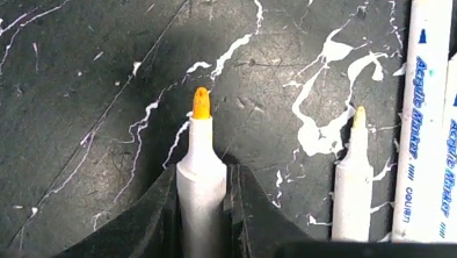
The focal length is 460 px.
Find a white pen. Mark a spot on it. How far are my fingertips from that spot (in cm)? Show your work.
Where the fingertips would meet: at (206, 173), depth: about 14.9 cm
White pen: at (353, 181), depth: about 15.1 cm
Ahead = object depth - fingertip depth = 15.1 - 14.9 = 0.2 cm
Right of the fingertips: about 4.8 cm
Down from the fingertips: about 0.3 cm
Total distance = sqrt(ahead^2 + right^2 + down^2) = sqrt(0.2^2 + 4.8^2 + 0.3^2) = 4.8 cm
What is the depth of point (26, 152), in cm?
14.9
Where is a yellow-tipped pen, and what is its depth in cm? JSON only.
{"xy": [201, 105], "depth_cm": 13.3}
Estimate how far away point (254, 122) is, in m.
0.154
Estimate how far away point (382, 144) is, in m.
0.159
